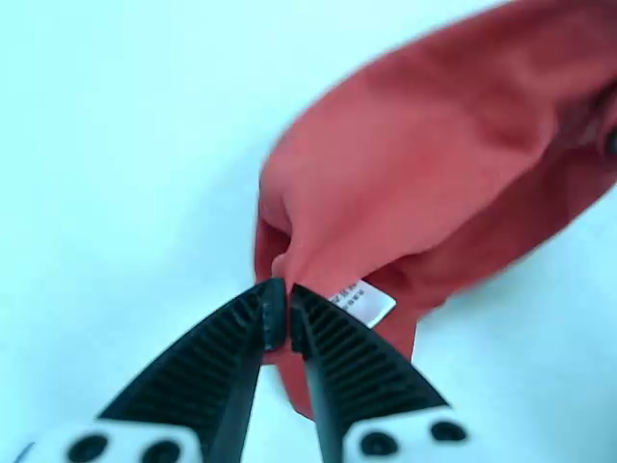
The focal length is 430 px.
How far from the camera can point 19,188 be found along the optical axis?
12.22 inches

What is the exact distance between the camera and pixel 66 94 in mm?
299

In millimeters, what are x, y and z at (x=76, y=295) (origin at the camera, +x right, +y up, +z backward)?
(-163, -45, -307)

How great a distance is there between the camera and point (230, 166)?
11.09 inches

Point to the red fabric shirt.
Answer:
[415, 163]

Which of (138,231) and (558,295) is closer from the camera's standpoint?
(558,295)

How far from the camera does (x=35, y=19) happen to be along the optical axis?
29.9 centimetres

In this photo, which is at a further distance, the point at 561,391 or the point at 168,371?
the point at 561,391

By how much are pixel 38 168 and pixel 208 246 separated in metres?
0.14

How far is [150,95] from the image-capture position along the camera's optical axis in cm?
28.8

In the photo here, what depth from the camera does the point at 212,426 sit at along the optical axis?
7.9 cm

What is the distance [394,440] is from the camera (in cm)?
7.4

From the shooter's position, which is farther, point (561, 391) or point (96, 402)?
point (96, 402)

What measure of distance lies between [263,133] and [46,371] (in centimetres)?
23.3

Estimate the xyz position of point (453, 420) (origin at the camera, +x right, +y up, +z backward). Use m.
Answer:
(0.025, -0.033, -0.077)

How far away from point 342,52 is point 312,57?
0.02 meters

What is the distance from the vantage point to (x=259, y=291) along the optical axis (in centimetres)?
12.5

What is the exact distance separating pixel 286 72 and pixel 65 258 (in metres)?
0.20
